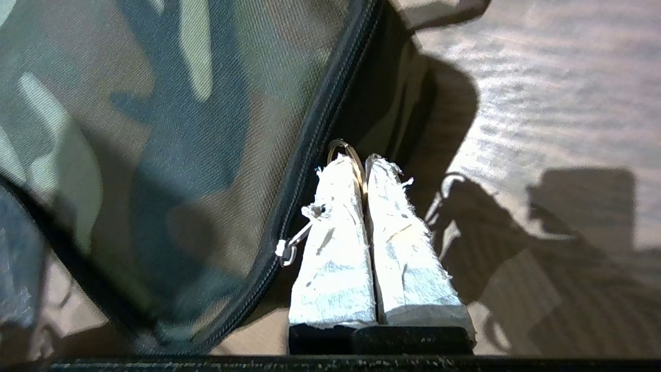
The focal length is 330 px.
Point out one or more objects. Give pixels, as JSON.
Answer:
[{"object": "metal ring", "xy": [346, 149]}]

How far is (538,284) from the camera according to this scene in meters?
0.247

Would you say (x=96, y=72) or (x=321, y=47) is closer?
(x=321, y=47)

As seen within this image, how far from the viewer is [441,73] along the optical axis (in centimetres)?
27.2

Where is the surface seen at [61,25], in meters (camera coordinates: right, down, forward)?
(-0.163, -0.098, 0.197)

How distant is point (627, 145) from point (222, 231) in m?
0.261

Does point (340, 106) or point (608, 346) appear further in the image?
point (608, 346)

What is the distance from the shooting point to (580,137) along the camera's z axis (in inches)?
9.15

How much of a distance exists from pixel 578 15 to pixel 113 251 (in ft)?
1.087

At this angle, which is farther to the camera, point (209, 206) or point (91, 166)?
point (91, 166)

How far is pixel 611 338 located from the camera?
0.748ft

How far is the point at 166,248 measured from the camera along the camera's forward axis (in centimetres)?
15.9

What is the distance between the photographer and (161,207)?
0.162m

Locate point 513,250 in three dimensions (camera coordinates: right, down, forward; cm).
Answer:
(13.9, 4.8, 25.5)

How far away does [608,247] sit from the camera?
22.7 centimetres

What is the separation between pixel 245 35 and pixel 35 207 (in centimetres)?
17.6

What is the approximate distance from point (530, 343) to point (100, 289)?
11.43 inches

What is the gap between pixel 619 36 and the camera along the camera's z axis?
0.220m
